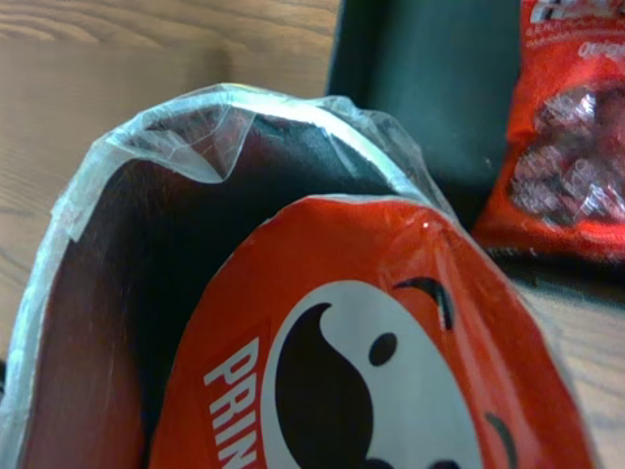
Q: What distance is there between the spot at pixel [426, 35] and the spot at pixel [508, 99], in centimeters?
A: Best guess: 6.3 cm.
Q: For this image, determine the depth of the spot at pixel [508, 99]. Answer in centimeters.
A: The spot at pixel [508, 99] sits about 25.3 cm away.
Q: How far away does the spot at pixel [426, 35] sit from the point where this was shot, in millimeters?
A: It's 264 mm away.
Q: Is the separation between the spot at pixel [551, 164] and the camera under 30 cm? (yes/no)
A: yes
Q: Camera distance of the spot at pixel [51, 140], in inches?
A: The spot at pixel [51, 140] sits about 16.0 in away.
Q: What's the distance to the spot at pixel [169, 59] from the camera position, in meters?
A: Somewhere near 0.339 m.
